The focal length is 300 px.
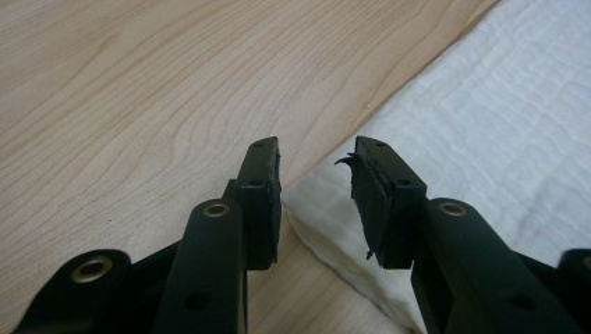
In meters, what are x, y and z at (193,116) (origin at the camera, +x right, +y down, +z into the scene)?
(-0.050, -0.025, 0.146)

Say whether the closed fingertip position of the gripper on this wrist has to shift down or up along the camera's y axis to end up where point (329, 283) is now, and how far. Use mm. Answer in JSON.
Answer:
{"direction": "down", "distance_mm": 45}

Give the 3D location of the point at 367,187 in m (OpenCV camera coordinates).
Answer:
(0.022, 0.006, 0.092)

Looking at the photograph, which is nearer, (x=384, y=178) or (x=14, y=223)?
(x=384, y=178)

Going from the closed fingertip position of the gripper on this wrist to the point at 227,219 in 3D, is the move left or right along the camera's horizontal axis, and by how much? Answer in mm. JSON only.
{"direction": "left", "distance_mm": 26}

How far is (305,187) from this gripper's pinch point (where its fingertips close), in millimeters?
25

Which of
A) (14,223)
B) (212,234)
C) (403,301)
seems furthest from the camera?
(14,223)

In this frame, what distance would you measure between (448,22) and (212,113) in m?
0.14

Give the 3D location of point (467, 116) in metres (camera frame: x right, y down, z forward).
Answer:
(0.087, -0.026, 0.153)

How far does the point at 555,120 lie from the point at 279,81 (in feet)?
0.47

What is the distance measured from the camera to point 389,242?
8.0 cm

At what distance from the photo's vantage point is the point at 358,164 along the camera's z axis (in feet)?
0.33

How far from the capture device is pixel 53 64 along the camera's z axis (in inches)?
6.02

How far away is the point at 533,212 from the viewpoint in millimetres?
135

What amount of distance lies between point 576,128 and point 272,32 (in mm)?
165

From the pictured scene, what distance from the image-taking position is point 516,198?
13.7cm

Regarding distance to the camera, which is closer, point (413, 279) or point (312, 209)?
point (413, 279)

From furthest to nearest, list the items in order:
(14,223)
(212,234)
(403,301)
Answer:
(14,223)
(403,301)
(212,234)

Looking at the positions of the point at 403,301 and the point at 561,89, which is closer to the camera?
the point at 403,301

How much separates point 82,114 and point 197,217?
0.11m

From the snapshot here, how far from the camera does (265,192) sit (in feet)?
0.25

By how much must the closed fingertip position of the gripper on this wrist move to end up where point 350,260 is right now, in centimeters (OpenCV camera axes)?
(1.2, 3.6, 0.9)

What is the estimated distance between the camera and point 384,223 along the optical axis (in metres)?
0.08

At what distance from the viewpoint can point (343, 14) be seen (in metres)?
0.17

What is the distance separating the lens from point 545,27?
0.581ft

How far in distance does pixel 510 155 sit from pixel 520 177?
12 mm

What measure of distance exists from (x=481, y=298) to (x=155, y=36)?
180 millimetres
